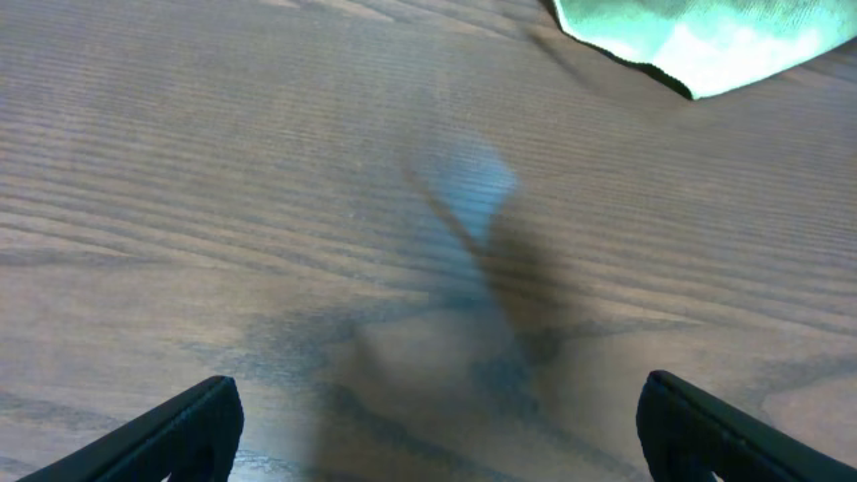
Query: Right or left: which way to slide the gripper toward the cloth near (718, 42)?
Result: right
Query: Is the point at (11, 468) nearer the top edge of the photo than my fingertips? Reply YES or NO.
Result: NO.
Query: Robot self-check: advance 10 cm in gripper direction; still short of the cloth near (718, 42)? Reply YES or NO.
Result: YES.
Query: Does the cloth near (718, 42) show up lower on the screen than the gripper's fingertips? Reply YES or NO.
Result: NO.
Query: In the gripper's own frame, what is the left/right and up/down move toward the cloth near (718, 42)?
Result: Right: 19.1 cm, then up: 6.6 cm.
